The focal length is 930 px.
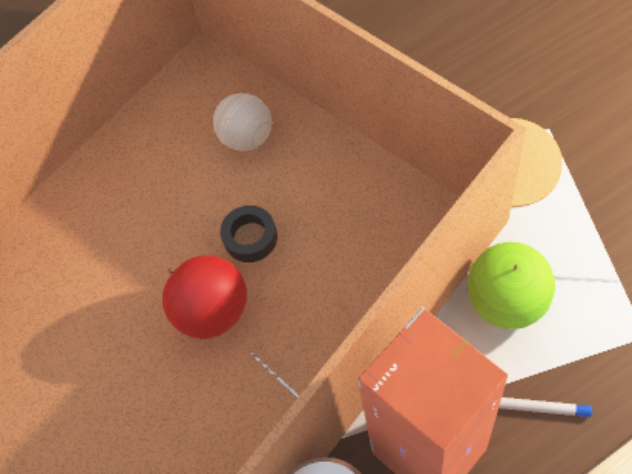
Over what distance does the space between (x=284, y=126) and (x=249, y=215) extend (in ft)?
0.373

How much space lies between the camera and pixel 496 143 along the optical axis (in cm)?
77.5

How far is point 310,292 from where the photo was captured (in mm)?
877

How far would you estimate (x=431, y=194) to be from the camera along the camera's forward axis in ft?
2.981

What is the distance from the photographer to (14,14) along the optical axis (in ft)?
3.465

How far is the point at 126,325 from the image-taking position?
881 mm

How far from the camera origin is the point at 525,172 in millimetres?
907

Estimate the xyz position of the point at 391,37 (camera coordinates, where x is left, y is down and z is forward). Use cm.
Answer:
(-8.2, -21.5, 99.8)

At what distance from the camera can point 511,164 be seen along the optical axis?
767 millimetres

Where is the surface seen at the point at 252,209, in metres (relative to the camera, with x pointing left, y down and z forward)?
(0.059, -0.026, 0.899)

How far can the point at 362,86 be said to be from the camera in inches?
33.96

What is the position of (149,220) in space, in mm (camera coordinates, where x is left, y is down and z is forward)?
(159, -17, 926)

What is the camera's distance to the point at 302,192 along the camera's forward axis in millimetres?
923
